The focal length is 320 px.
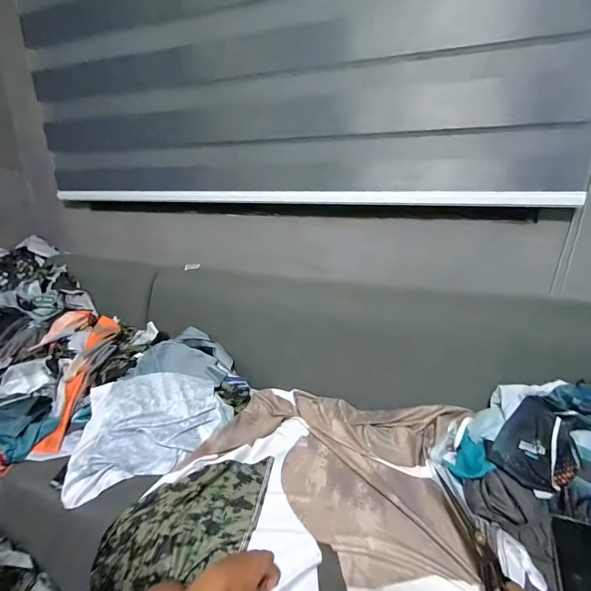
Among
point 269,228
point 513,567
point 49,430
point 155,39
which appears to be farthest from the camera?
point 155,39

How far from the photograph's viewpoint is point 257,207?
1.290m

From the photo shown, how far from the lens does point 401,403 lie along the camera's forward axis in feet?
3.381

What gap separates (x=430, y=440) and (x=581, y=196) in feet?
2.165

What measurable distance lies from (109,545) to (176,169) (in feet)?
5.224

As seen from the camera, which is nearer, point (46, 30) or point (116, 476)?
point (116, 476)

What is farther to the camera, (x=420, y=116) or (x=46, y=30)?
(x=46, y=30)

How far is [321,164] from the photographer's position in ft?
3.750

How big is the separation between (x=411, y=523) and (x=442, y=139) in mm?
932

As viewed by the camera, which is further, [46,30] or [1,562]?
[46,30]

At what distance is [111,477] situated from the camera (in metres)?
0.707

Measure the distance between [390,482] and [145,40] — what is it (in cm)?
214.7

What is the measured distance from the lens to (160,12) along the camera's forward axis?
1.555m

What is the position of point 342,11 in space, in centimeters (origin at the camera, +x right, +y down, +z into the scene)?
(12.5, -76.1, 83.7)

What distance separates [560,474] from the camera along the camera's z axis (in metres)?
0.583

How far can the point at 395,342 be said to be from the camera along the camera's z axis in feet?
3.434

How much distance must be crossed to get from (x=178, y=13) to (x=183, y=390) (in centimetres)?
183.2

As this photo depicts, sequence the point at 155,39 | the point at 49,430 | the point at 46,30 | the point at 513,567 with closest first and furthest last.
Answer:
the point at 513,567 < the point at 49,430 < the point at 46,30 < the point at 155,39

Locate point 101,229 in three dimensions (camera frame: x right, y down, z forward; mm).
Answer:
(-983, -335, 1619)

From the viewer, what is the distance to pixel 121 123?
151.7 centimetres

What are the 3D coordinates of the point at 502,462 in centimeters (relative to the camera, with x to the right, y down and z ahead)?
(40.8, 32.8, 62.5)

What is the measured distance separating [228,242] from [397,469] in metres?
0.857

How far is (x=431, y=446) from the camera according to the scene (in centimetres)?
76.5
